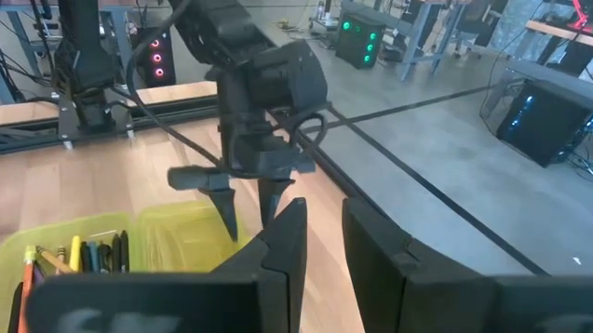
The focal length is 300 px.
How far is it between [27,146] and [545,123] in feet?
9.927

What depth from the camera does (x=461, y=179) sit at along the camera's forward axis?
2134mm

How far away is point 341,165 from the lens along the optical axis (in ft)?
6.910

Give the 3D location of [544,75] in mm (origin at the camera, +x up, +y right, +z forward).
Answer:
(735, 2004, 2420)

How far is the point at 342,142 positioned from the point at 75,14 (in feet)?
6.579

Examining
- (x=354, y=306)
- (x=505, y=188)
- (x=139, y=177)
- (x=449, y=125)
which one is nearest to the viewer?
(x=354, y=306)

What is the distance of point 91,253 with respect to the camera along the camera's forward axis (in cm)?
39.2

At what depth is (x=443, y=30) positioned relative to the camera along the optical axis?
3486mm

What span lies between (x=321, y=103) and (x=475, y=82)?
4.219 metres

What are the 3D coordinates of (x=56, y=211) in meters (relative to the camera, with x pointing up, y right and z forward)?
(-0.068, -0.361, 0.449)

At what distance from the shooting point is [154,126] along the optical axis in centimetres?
65.1

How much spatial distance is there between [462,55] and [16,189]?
5.249 meters

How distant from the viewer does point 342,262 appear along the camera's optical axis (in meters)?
0.443

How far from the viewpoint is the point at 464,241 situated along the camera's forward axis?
1.677m

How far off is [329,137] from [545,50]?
2028 mm

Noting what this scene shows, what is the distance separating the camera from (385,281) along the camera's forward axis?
0.228 feet

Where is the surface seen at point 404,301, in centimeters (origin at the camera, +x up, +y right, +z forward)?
(-2.8, 2.2, 6.1)

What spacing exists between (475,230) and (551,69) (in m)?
1.692

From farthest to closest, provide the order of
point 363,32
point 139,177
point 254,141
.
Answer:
point 363,32, point 139,177, point 254,141

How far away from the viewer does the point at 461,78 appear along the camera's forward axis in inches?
150.31

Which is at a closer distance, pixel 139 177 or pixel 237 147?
pixel 237 147

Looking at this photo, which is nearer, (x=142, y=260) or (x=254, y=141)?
(x=254, y=141)

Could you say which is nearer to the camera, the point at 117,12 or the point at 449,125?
the point at 117,12
